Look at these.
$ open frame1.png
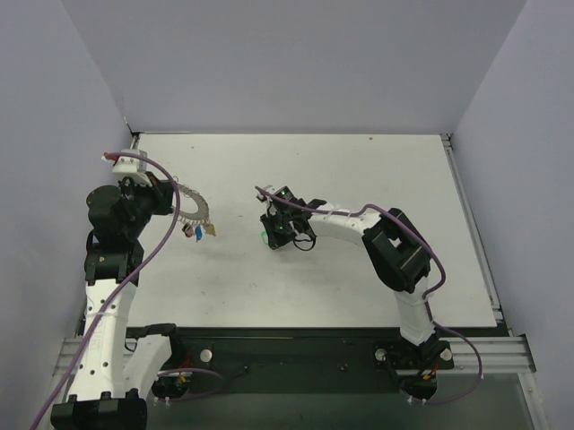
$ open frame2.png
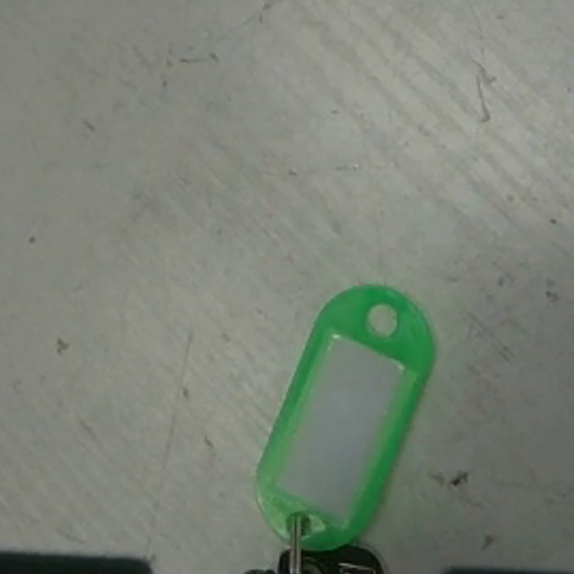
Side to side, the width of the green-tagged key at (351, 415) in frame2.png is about 22 millimetres.
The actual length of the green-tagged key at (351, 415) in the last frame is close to 43 millimetres.
